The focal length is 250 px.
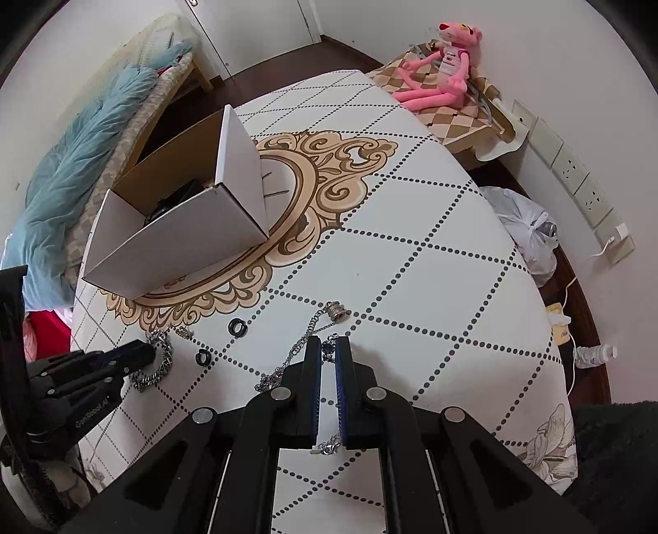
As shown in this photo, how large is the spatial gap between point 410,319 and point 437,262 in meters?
0.043

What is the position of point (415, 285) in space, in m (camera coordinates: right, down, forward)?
(0.056, 0.004, 0.154)

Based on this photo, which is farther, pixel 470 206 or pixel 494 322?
pixel 470 206

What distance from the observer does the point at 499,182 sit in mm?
574

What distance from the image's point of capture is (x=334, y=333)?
0.510 ft

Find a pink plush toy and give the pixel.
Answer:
(444,70)

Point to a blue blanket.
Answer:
[82,164]

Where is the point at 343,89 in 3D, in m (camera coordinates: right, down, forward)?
(0.021, -0.247, 0.263)

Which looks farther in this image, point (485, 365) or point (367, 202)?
point (367, 202)

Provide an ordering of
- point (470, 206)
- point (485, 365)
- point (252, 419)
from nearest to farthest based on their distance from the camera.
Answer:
1. point (252, 419)
2. point (485, 365)
3. point (470, 206)

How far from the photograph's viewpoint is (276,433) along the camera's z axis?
6.3 centimetres

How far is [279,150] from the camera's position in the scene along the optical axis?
23.7 centimetres

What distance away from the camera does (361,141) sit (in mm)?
213

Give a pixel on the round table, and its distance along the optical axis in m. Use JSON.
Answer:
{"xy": [432, 255], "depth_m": 0.158}

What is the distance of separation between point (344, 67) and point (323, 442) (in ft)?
5.701

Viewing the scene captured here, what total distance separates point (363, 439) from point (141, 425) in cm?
23.0

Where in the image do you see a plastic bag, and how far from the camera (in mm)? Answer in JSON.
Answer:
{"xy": [527, 230], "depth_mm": 395}

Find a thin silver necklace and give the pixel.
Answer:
[296,353]

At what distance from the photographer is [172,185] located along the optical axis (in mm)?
235

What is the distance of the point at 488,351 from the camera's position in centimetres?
12.7

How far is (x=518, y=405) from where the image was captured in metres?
0.108

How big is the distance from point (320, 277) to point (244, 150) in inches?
5.00
